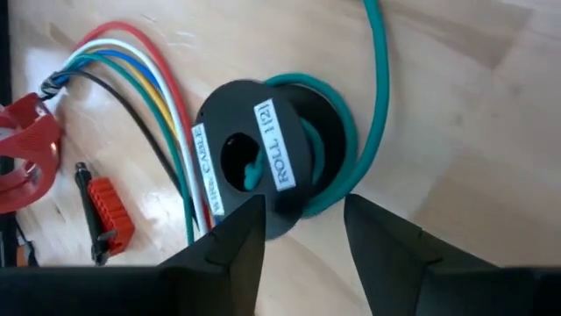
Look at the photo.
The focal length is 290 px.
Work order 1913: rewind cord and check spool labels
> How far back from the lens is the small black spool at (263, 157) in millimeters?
115
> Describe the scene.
A black spool with white labels and a green cord wound on it sits on a light wooden surface, just beyond two dark gripper fingers. To its left is a bundle of colored wires, including red, white, blue, yellow and black. Some red and black items lie near the left edge.
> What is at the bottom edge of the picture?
Black gripper fingers.
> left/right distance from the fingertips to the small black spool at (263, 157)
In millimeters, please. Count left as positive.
17
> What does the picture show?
A robot gripper is close to a labeled black spool of green cord on a wooden surface, with colored wires beside it.
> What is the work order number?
1913
